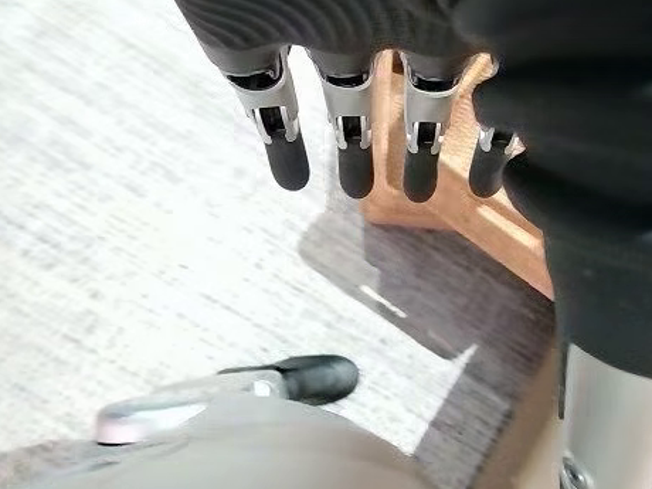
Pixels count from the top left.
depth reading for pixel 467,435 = 0.583 m
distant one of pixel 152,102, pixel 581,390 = pixel 152,102
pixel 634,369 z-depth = 0.065 m
